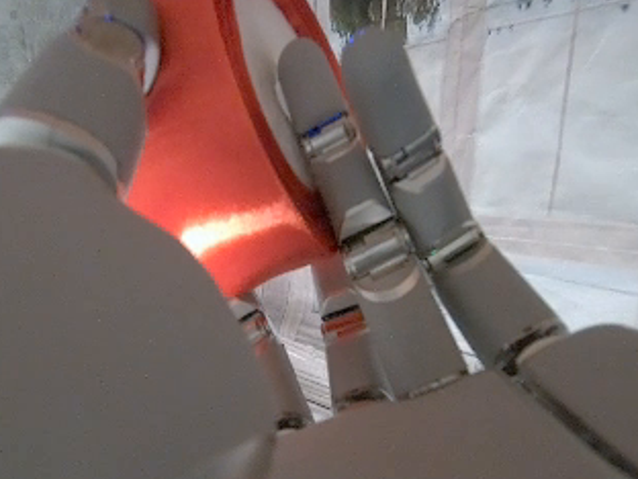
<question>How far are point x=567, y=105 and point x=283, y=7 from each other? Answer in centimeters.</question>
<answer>Around 35.6 cm, point to point.</answer>
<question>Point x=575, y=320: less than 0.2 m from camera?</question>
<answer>No</answer>
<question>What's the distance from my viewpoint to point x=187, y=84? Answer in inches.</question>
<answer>Around 4.3 in.</answer>
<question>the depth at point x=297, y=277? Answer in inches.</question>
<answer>26.6 in or so.</answer>
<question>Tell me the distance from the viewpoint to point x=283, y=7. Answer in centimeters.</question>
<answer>Around 16.6 cm.</answer>
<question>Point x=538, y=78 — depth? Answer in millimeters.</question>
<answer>Close to 453 mm.</answer>
